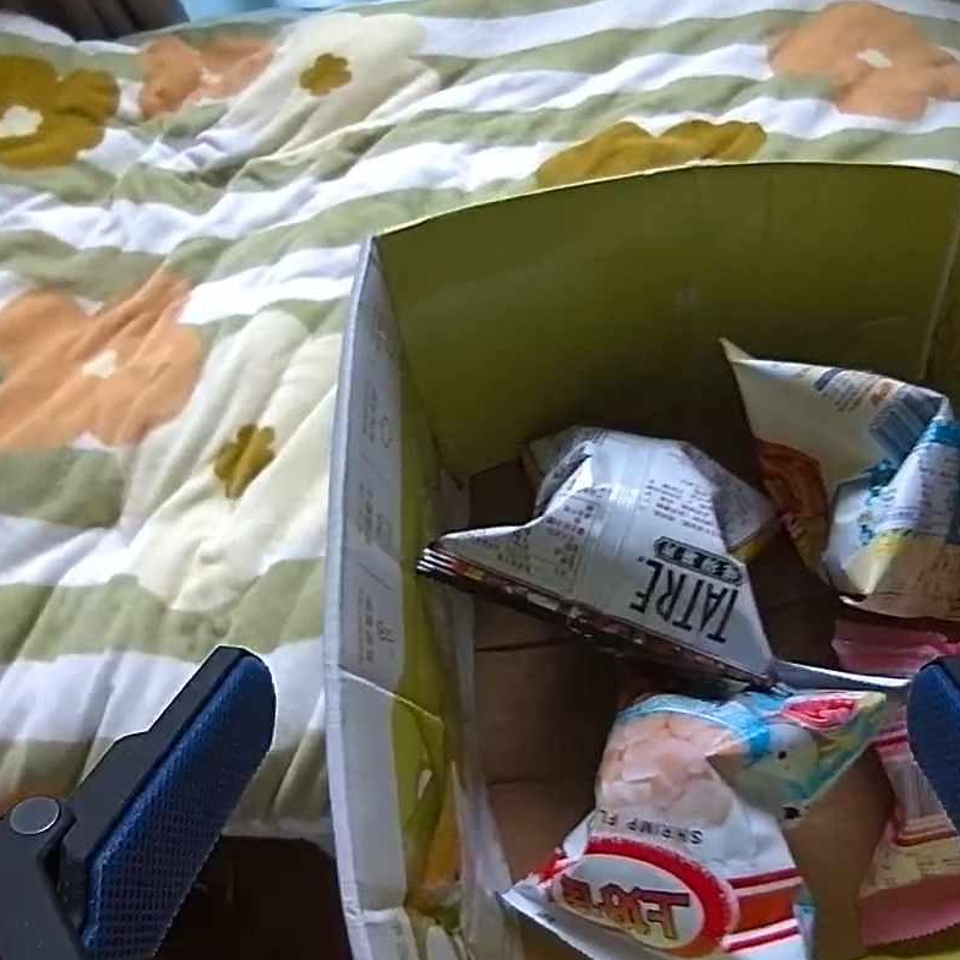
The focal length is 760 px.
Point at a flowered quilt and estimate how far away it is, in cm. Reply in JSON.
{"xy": [105, 332], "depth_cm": 66.8}
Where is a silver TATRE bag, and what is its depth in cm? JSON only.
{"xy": [655, 562], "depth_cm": 23.6}
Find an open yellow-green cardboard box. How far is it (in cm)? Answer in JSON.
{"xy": [669, 270], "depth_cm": 30.6}
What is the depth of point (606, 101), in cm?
84.2
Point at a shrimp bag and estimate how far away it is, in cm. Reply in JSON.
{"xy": [693, 832], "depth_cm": 19.3}
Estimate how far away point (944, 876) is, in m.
0.216
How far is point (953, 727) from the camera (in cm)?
9.8
